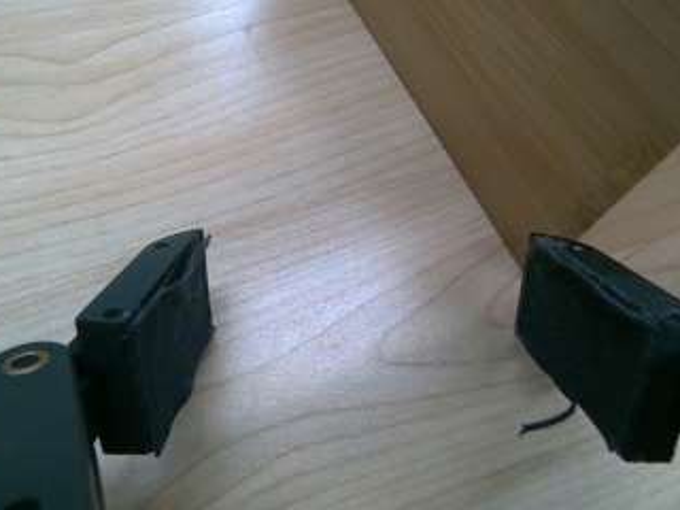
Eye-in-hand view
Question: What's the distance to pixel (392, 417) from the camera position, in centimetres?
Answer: roughly 9.8 centimetres

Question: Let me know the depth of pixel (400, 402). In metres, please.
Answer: roughly 0.099 metres

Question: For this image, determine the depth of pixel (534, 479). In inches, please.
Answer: roughly 3.7 inches

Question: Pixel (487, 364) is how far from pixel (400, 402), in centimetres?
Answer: roughly 2.2 centimetres

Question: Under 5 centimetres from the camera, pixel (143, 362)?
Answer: no

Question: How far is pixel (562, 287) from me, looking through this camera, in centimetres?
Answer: roughly 8.2 centimetres

